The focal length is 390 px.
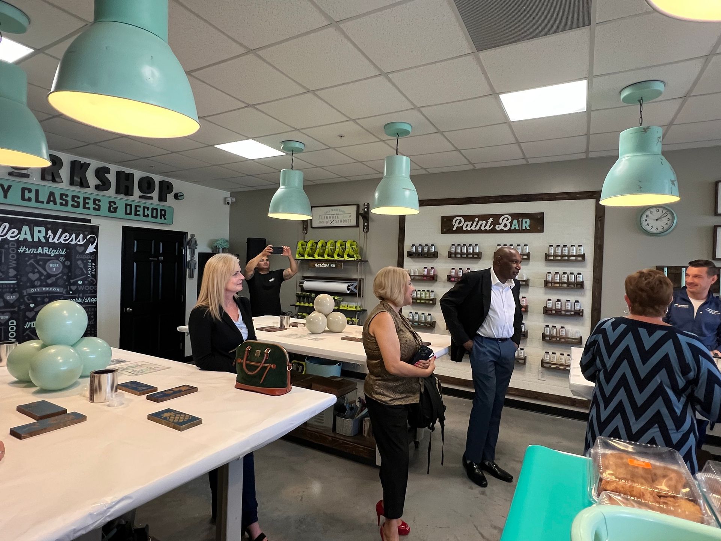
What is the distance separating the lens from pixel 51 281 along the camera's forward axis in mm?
4715

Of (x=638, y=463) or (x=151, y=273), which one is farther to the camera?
(x=151, y=273)

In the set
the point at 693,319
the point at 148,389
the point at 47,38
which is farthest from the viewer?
the point at 693,319

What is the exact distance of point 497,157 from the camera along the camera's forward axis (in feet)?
15.2

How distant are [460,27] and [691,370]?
2.04m

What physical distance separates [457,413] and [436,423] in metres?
0.43

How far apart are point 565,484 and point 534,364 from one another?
4197mm

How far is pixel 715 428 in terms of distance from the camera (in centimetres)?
387

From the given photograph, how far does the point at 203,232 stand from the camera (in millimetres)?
6871

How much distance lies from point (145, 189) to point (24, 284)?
2.02 meters

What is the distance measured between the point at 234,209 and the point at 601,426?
6799mm

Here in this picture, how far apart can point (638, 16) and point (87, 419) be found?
316 cm

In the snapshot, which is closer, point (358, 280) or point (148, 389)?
point (148, 389)

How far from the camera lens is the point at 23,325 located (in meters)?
4.47

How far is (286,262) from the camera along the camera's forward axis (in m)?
6.80

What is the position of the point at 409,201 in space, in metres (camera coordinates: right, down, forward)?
(0.43, -0.61, 3.44)

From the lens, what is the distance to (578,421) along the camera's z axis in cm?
450

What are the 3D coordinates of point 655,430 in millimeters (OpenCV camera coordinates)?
(1293, 701, 1697)

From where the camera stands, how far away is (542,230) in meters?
4.83

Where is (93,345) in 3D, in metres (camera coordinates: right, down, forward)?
(-1.34, 0.37, 1.94)

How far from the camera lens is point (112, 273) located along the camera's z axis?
5465mm

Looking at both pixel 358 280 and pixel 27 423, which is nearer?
pixel 27 423

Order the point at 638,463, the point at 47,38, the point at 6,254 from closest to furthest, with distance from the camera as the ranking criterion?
the point at 638,463
the point at 47,38
the point at 6,254
